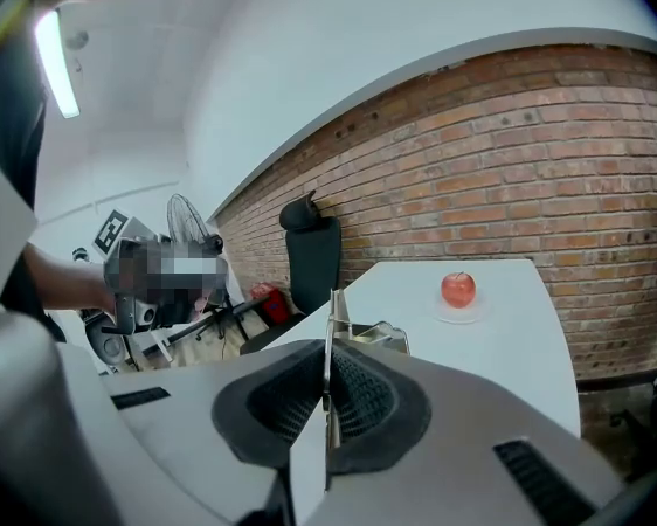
I'm wondering how far the point at [350, 309] is from the point at [315, 167]. Reply in plain English. The 3D distance between the point at [315, 167] and the point at [350, 309] comes to 0.766m.
Find the distance between the point at [391, 199] and the camera. Reply in plain English. The point at [391, 199] lies at roughly 0.700m from the camera.
Tell me the distance between the point at [227, 230] and the point at [465, 256]. Reply in plain English. From the point at [227, 230] to the point at [465, 256] it is 2.507m.
Where along the depth axis is the point at [350, 309], counting from the camera? Reply in plain English. The scene depth at the point at [350, 309] is 0.522m.
Is distance camera to the point at [315, 167] smaller than 0.5m? No.
